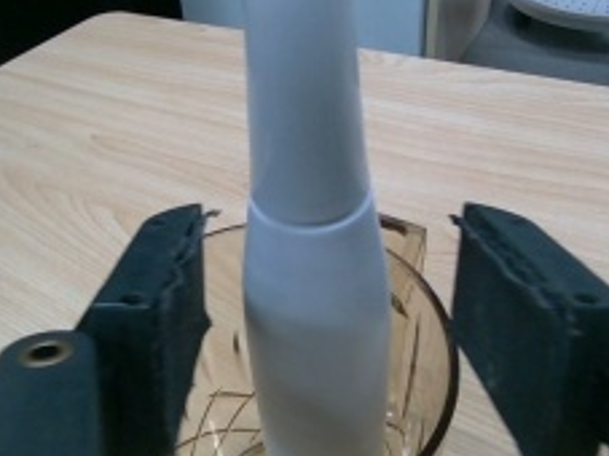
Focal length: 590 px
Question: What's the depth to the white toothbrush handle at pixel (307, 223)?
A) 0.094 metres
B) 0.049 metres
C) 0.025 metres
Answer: A)

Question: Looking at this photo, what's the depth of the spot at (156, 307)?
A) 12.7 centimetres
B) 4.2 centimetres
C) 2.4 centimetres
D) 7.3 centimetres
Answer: D)

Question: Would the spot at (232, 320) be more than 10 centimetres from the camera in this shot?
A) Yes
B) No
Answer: A)

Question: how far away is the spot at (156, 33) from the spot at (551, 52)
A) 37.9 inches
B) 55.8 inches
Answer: B)

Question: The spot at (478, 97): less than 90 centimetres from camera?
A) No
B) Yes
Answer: B)

